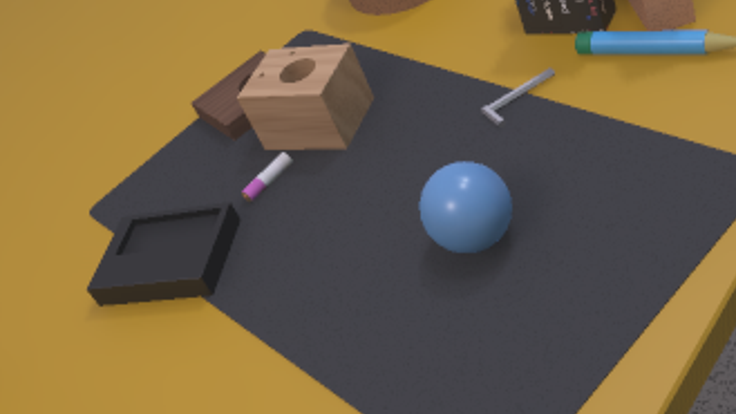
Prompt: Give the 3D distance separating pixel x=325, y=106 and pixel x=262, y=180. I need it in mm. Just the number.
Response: 72

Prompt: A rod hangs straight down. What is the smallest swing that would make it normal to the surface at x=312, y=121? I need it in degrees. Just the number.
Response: 90

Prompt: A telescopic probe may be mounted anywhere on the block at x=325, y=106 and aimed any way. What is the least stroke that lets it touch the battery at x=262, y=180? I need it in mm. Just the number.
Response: 13

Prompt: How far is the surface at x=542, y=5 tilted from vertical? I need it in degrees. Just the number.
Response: 0

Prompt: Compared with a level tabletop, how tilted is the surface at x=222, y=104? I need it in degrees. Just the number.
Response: 1

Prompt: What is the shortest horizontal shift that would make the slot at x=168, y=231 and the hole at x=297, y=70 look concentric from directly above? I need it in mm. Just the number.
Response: 145

